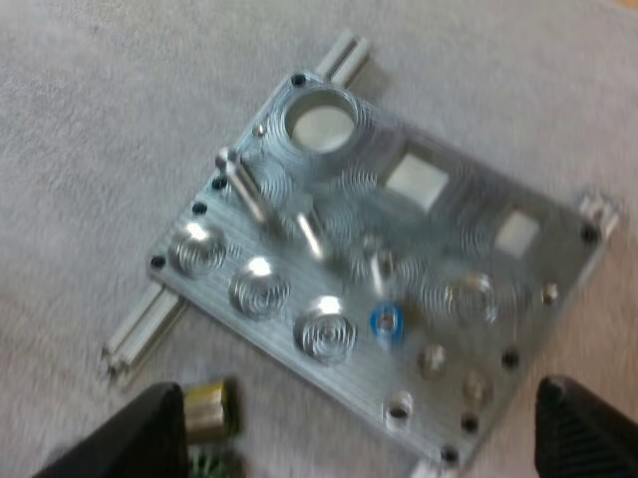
Quick one: depth of the spot at pixel <63, 55>, in metres? 0.514 m.
is the fixture at <399, 229> closer than 0.9 m to the camera Yes.
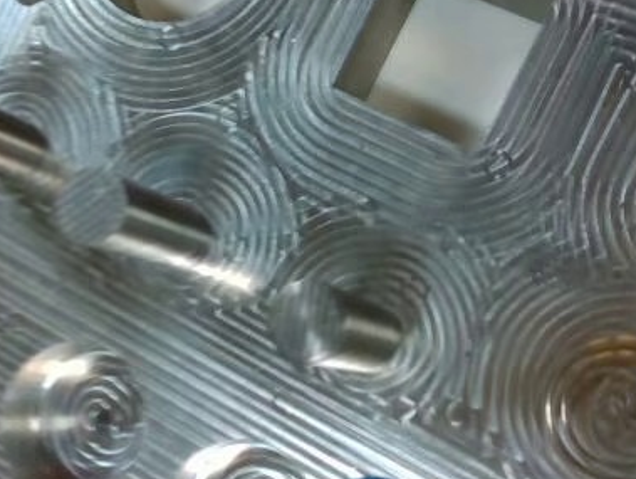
Quick one: depth of the fixture at <323, 268>, in metres? 0.242 m.
is the spot at pixel <252, 363> closer than 0.6 m to the camera Yes.
